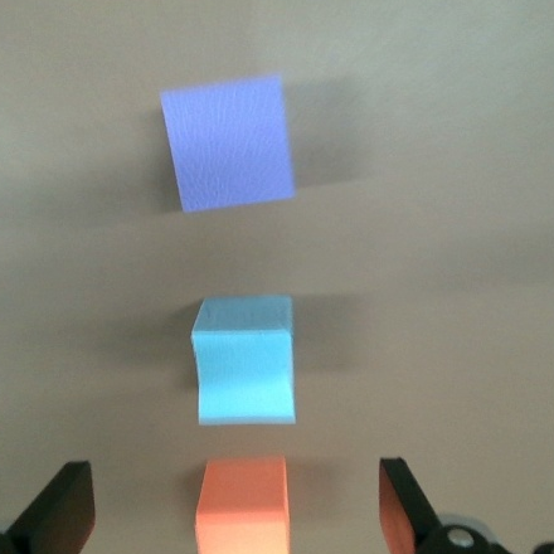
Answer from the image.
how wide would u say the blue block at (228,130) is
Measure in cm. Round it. Close to 6 centimetres.
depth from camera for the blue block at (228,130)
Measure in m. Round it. That's 0.24 metres.
